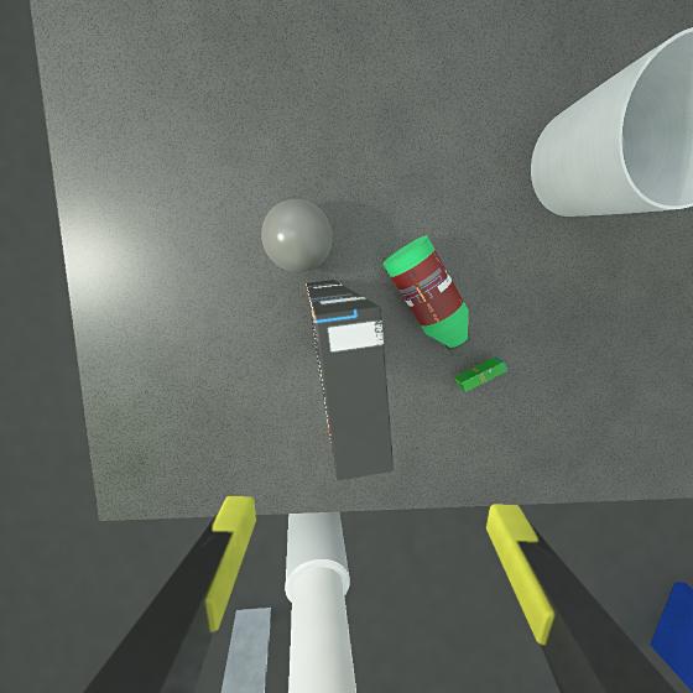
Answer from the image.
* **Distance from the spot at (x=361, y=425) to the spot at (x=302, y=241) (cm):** 19.1 cm
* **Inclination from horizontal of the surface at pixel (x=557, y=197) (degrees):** 85°
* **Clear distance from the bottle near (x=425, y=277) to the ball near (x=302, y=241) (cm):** 6.0 cm
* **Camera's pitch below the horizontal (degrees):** 74°
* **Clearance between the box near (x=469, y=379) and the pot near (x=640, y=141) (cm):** 18.0 cm
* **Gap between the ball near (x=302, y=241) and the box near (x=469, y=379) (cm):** 22.2 cm
